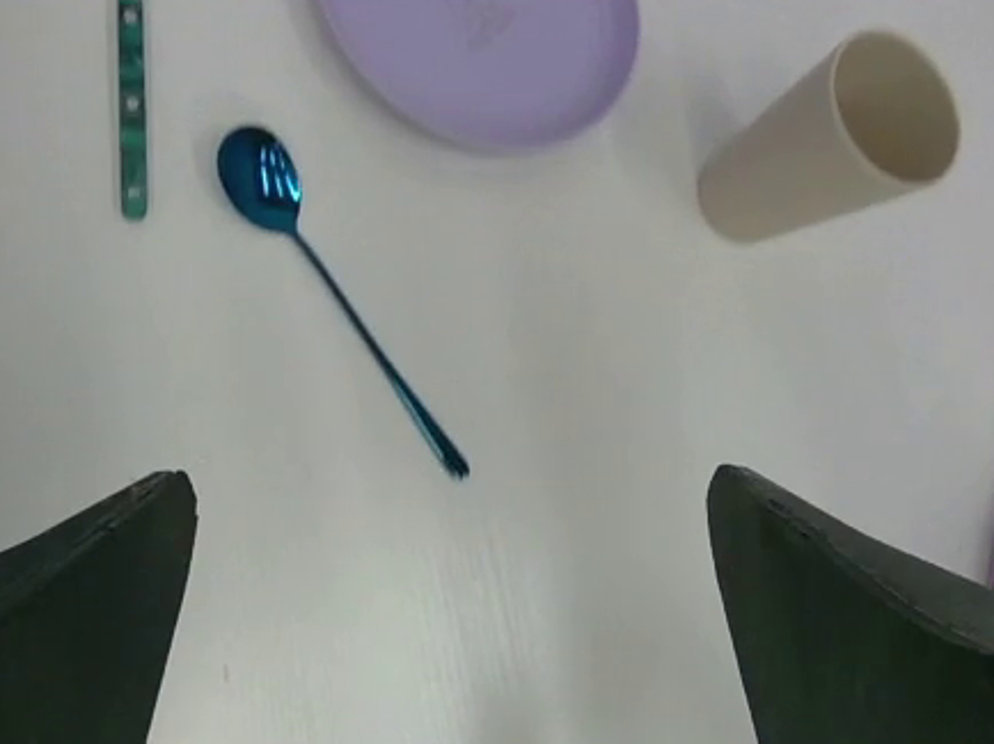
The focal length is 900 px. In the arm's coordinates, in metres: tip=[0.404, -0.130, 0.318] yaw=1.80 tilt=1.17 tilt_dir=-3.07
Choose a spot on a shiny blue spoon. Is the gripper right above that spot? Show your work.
Shiny blue spoon: at (255, 165)
Where the gripper would land: (232, 569)
Error right in the image ≈ -0.005 m (measured in the arm's xy plane; from this camera angle, the point appears right of the landing spot)
Error up in the image ≈ 0.193 m
Image right, in the arm's axes = (cos(yaw), sin(yaw)) = (cos(1.80), sin(1.80)) = (-0.227, 0.974)
Image up, in the arm's axes = (-sin(yaw), cos(yaw)) = (-0.974, -0.227)
Move = error right × image right + error up × image up = -0.005 × (-0.227, 0.974) + 0.193 × (-0.974, -0.227) = (-0.187, -0.049) m
Goal = tip + move = (0.404, -0.130) + (-0.187, -0.049) = (0.217, -0.179) m
Distance to move = √((-0.187)² + (-0.049)²) = 0.193 m
Lined up (within 0.02 m)? 0.193 ≥ 0.02, so no
